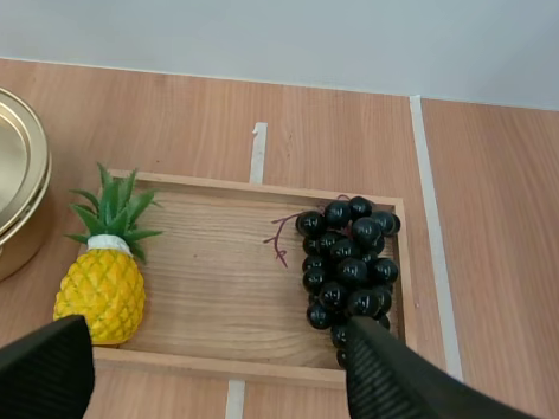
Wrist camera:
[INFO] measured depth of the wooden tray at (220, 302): 0.359 m
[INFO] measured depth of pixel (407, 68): 0.473 m
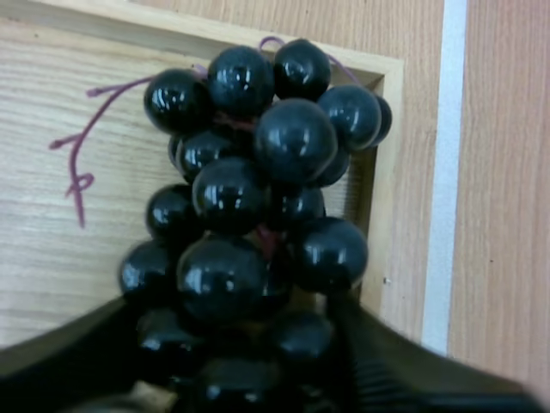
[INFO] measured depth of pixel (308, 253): 0.087 m
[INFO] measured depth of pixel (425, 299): 0.146 m
